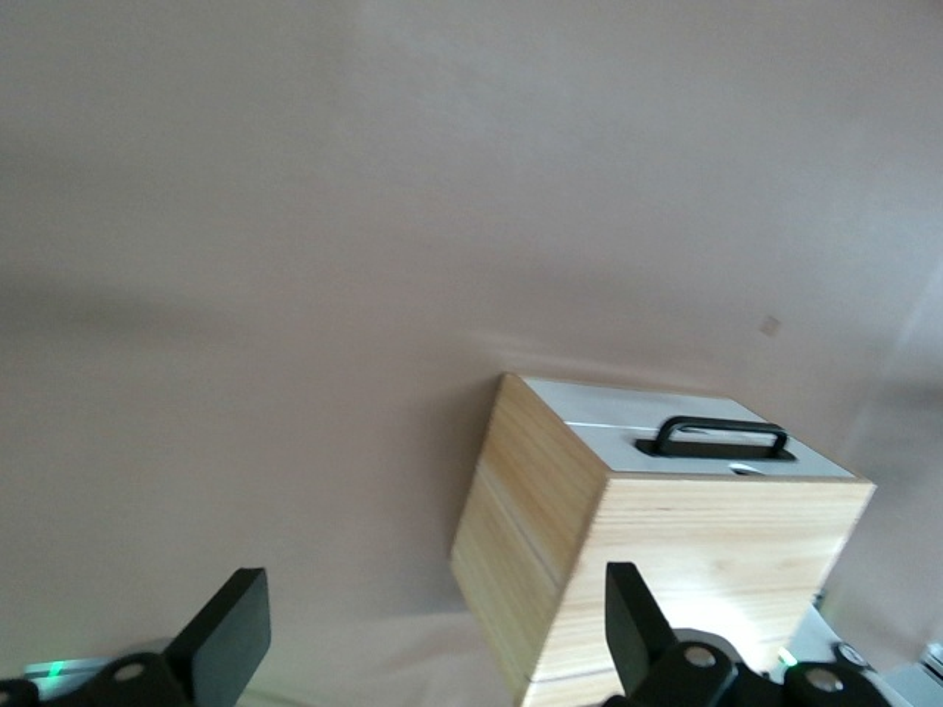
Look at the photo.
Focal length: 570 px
To get my fingers lined up with the handle at [672, 426], which way and how far do I move sideways?
=> right 7.3 inches
Measured only along the gripper's pointing direction, how far away from the fingertips is the handle at [672, 426]?
=> around 13.4 inches
